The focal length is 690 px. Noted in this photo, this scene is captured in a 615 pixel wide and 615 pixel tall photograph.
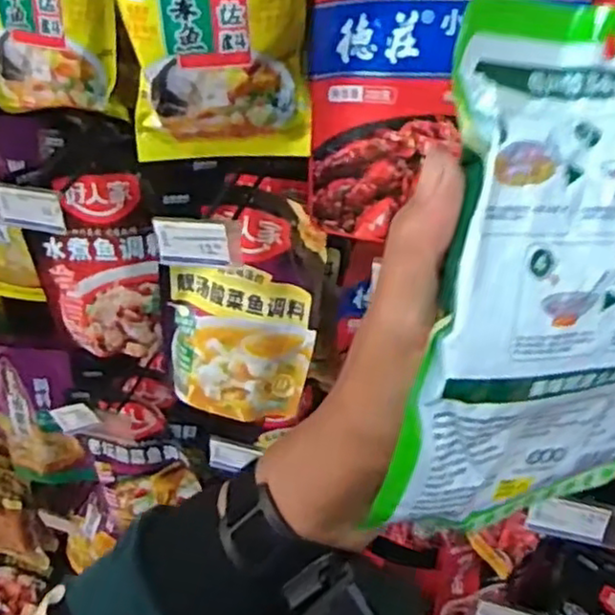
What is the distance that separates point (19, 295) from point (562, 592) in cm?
85.1

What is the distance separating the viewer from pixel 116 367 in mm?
897

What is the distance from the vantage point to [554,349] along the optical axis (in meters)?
0.256

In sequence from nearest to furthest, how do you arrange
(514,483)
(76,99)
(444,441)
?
1. (444,441)
2. (514,483)
3. (76,99)

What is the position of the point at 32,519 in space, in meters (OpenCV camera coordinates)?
(-0.505, 0.390, 1.218)

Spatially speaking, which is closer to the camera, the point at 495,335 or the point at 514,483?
the point at 495,335

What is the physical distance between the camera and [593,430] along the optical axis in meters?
0.303

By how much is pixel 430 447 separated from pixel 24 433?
2.948 feet

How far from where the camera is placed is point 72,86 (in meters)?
0.629

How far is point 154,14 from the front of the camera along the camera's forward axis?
20.44 inches

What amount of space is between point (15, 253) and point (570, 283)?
80.6 centimetres

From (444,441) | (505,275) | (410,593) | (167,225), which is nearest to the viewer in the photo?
(505,275)

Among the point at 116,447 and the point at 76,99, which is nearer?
the point at 76,99

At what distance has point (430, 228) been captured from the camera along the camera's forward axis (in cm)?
23.6

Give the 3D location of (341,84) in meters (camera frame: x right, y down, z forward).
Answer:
(0.024, -0.162, 0.500)

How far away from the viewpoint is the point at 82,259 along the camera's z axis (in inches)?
30.16

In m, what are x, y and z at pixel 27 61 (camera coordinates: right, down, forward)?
(-0.264, -0.232, 0.624)

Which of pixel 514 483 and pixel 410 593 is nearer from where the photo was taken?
pixel 514 483

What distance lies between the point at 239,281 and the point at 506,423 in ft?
1.491

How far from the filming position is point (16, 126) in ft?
2.488

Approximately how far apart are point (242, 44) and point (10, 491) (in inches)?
38.87

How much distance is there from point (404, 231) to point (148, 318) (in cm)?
60.4

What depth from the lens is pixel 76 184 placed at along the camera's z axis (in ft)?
2.331
